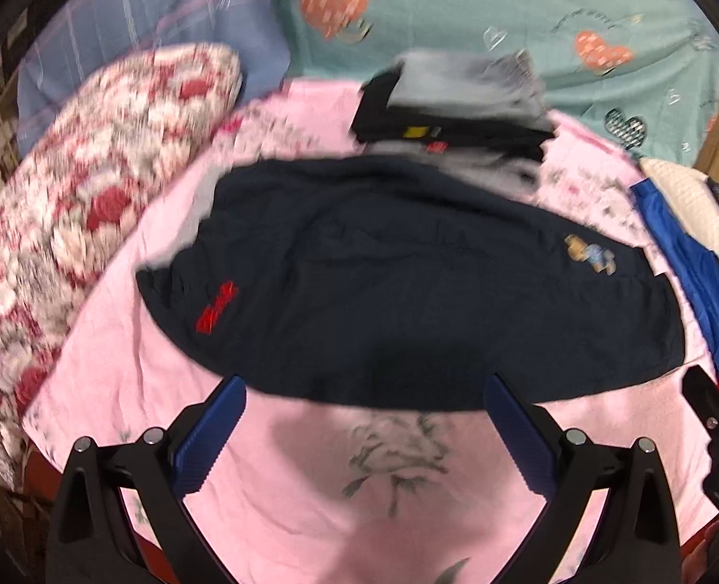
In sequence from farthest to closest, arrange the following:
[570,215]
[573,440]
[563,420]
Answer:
[570,215]
[563,420]
[573,440]

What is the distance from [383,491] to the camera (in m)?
0.163

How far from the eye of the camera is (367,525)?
14.7 cm

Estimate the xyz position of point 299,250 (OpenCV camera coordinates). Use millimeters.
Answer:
(-58, -40, 275)

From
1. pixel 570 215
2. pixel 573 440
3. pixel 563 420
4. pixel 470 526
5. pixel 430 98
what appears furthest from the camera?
pixel 570 215

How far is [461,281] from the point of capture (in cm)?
25.8

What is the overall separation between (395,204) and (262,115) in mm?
356

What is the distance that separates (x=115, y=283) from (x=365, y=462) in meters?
0.360

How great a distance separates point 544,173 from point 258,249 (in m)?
0.439

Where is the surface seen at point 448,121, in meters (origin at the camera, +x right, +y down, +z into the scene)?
(0.104, -0.199, 0.289)

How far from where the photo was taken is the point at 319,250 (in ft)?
0.895

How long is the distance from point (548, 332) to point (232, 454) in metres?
0.281

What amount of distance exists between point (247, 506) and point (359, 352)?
14.6 cm

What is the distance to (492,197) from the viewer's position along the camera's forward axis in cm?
31.5

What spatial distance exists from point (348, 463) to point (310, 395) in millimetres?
57

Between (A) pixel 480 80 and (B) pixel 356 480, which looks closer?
(B) pixel 356 480

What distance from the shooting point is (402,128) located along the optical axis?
0.305 meters

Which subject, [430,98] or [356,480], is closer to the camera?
[356,480]

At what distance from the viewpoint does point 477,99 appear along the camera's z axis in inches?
10.80

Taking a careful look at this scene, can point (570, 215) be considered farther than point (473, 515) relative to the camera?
Yes

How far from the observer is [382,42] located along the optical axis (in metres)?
0.440

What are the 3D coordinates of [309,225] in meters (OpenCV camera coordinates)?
(-0.052, -0.068, 0.295)

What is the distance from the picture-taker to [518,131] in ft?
0.922
